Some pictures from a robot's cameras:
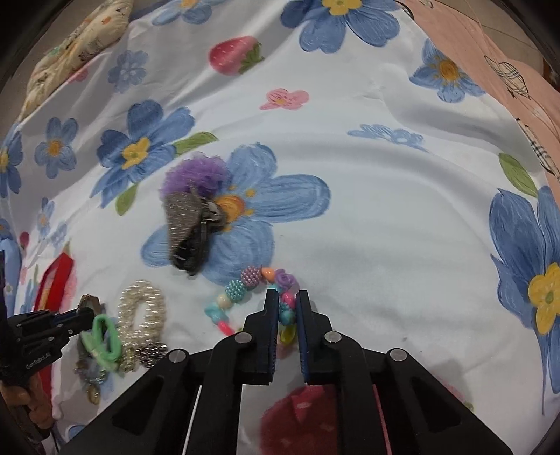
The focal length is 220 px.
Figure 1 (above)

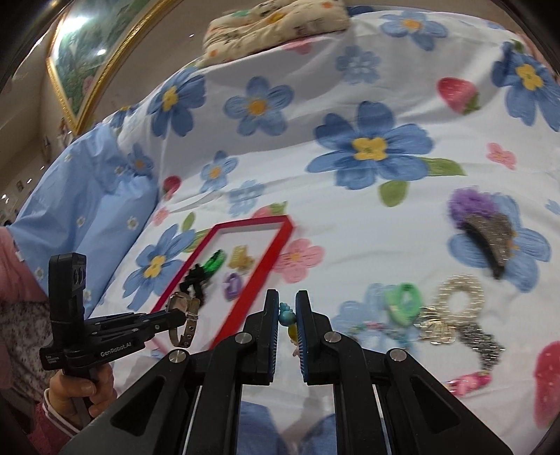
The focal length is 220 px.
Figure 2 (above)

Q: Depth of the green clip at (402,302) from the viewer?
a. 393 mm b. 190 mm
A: b
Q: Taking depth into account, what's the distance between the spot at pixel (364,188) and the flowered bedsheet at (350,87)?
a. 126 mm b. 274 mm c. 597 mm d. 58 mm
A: b
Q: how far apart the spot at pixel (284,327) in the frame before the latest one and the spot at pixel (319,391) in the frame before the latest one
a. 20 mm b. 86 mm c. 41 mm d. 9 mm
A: c
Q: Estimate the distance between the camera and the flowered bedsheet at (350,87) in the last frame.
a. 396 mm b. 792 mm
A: a
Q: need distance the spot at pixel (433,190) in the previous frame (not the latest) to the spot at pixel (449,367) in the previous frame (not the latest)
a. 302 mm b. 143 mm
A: b
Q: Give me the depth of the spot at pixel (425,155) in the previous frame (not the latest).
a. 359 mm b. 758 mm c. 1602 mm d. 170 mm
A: d
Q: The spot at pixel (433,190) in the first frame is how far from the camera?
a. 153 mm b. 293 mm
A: a
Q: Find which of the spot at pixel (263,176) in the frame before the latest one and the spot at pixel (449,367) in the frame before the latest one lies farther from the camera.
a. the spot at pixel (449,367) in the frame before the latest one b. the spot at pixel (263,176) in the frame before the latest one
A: b
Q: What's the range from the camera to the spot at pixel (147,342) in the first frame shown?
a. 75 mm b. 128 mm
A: b
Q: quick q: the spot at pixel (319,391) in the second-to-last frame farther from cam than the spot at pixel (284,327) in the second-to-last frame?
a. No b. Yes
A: a
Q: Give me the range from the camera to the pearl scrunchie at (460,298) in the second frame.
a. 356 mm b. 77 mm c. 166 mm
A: c
